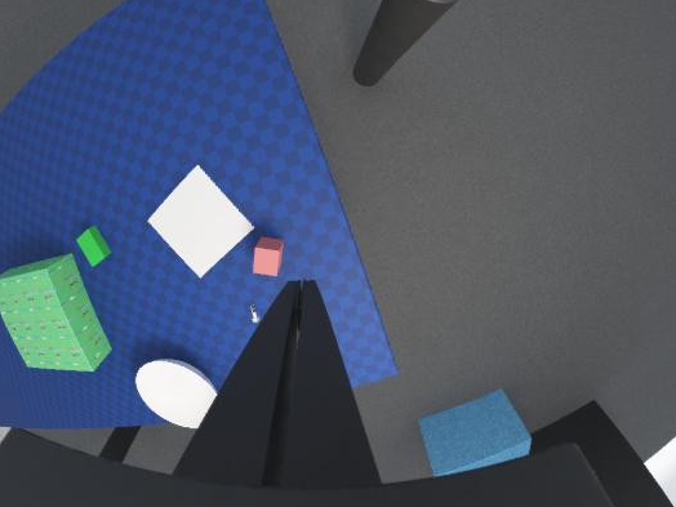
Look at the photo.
- From where the camera sits, does the tile at pixel (200,222) lie nearer than the bowl at pixel (176,391)?
- Yes
- From where the camera sits, does the surface at (357,167) lie nearer than the block at pixel (267,256)?
- No
- From where the camera sits, does the surface at (467,323) lie nearer than the box at pixel (50,315)?
- No
- From where the camera sits, does the surface at (361,38) lie nearer than the surface at (435,274)?
- Yes
- From where the camera sits, does the surface at (176,443) lie nearer than the surface at (52,225)?
- No
